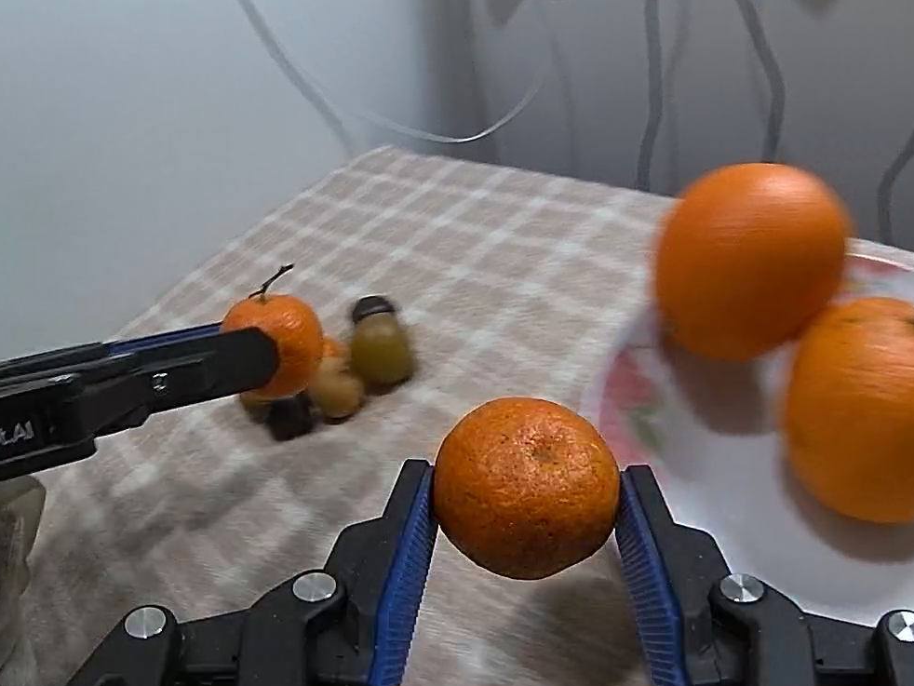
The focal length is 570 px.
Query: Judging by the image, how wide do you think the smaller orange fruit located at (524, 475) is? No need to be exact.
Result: 4 cm.
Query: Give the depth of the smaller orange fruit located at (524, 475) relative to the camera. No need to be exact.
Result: 11 cm.
